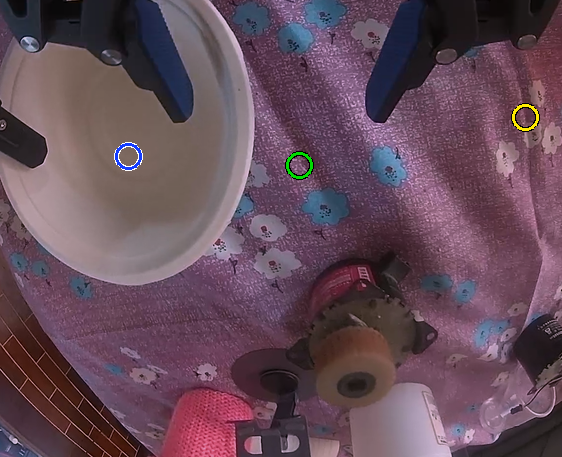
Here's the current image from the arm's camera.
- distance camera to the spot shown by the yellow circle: 5.4in
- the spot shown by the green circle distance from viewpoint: 6.4in
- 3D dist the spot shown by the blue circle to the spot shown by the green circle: 4.0in
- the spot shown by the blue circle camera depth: 6.2in
